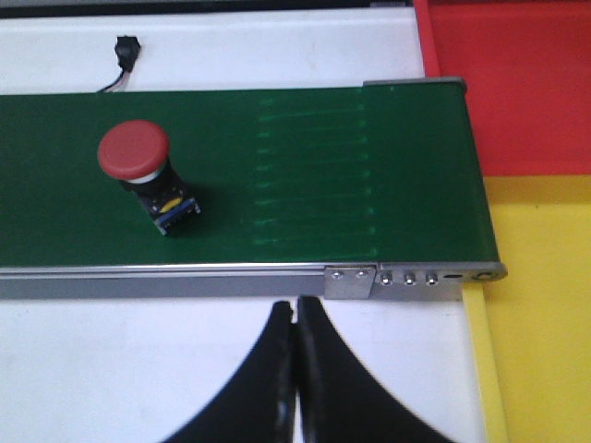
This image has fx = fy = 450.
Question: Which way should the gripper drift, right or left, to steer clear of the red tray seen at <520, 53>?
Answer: left

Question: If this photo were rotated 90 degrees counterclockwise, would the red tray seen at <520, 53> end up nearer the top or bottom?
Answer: top

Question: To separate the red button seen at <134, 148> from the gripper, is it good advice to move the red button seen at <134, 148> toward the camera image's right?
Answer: no

